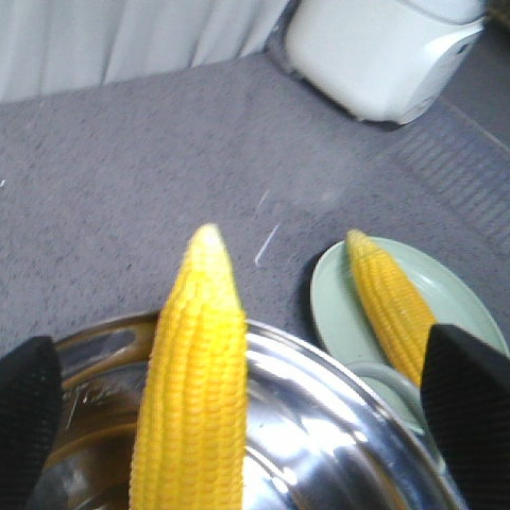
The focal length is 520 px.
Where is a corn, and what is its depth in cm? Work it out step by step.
Position in the image: (190, 443)
Edge pixels: (149, 365), (245, 370)
Span in the image = sqrt((245 - 149)^2 + (370 - 365)^2) = 96 px
Physical span ≈ 4.0 cm
Distance from the camera = focal length * physical span / span in the image = 520 * 4.0 / 96 = 21.7 cm
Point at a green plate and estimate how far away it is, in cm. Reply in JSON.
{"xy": [343, 328], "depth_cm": 44.3}
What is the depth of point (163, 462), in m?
0.205
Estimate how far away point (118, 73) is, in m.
0.562
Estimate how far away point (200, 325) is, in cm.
21.2
